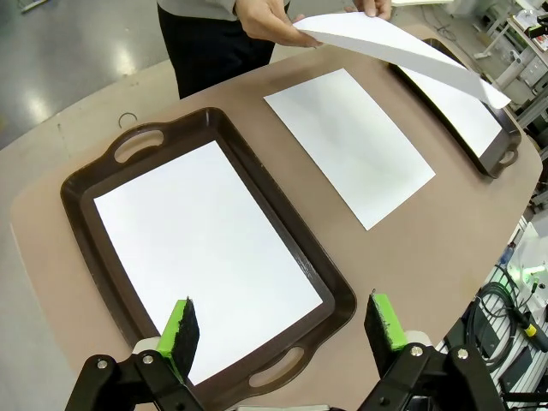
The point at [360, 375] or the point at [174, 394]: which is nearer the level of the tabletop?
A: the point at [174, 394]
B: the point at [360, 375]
B
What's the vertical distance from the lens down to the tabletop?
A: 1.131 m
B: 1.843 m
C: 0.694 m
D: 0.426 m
D
